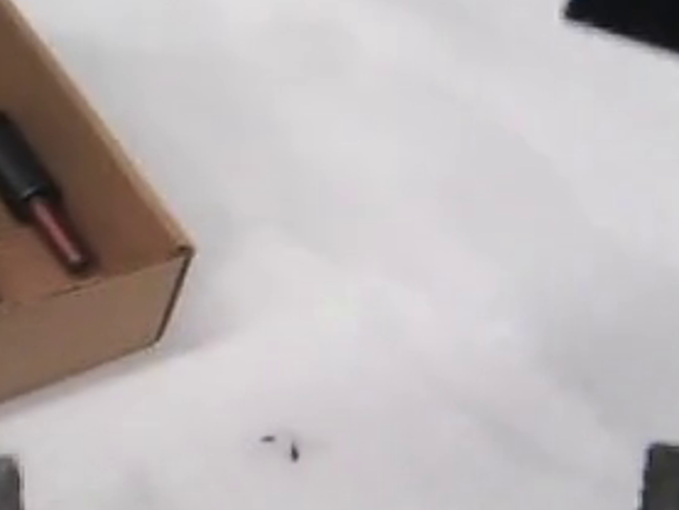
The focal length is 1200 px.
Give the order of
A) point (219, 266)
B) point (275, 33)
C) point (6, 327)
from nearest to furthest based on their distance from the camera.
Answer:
point (6, 327) < point (219, 266) < point (275, 33)

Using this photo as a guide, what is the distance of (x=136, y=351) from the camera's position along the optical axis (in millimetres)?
395

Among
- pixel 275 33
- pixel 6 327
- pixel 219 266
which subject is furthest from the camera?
pixel 275 33

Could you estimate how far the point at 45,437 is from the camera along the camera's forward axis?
0.36 m

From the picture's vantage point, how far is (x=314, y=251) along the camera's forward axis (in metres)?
0.45

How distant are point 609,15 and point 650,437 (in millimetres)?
280

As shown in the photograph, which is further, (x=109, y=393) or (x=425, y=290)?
(x=425, y=290)

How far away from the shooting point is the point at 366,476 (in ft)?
1.29

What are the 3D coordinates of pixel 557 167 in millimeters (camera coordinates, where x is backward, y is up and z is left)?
(-533, 39, -96)

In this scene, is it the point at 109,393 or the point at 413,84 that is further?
the point at 413,84

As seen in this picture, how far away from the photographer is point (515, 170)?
52.2cm

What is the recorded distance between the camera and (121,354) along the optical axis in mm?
390

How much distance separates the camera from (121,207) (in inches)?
15.17

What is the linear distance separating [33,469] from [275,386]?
0.286 feet

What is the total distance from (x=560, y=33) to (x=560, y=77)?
0.04 meters

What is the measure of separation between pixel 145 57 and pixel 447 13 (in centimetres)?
16.7

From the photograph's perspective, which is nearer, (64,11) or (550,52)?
(64,11)

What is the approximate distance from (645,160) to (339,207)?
0.551ft

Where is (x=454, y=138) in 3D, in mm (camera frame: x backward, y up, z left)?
(-524, 51, -50)

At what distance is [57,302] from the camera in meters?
0.34

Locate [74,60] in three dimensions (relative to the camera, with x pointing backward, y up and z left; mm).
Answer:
(-474, 78, 106)

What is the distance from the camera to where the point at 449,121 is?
53.1cm

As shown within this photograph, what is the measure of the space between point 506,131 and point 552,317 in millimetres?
105
